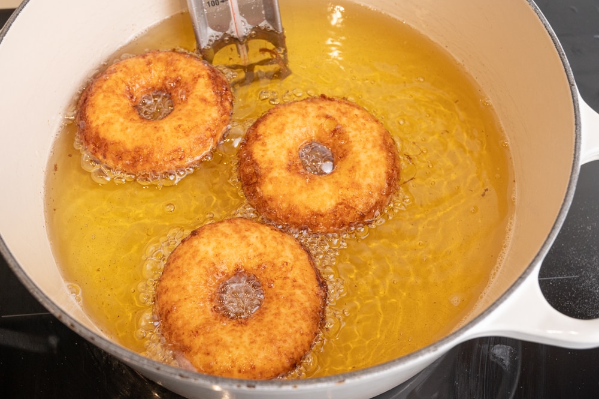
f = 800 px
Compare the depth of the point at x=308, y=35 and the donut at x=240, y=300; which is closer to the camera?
The donut at x=240, y=300, it seems.
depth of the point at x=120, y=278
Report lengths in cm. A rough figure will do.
Somewhere near 42 centimetres.
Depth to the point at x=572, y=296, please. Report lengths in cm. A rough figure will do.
It's roughly 43 centimetres from the lens.
